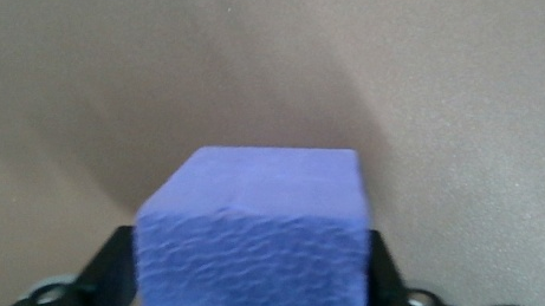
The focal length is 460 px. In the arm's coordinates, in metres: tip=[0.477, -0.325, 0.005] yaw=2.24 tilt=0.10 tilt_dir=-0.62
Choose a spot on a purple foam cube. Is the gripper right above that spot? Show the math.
Purple foam cube: at (252, 252)
Where the gripper would land: (249, 259)
Offset right in the image ≈ 0.010 m
Offset up in the image ≈ 0.027 m
Image right, in the arm's axes = (cos(yaw), sin(yaw)) = (cos(2.24), sin(2.24)) = (-0.620, 0.784)
Image up, in the arm's axes = (-sin(yaw), cos(yaw)) = (-0.784, -0.620)
Move = offset right · image right + offset up · image up = 0.010 · (-0.620, 0.784) + 0.027 · (-0.784, -0.620) = (-0.027, -0.009) m
Target = tip + move = (0.477, -0.325) + (-0.027, -0.009) = (0.450, -0.334) m
Distance to move = √((-0.027)² + (-0.009)²) = 0.028 m
Lined up (within 0.02 m)? 0.028 ≥ 0.02, so no
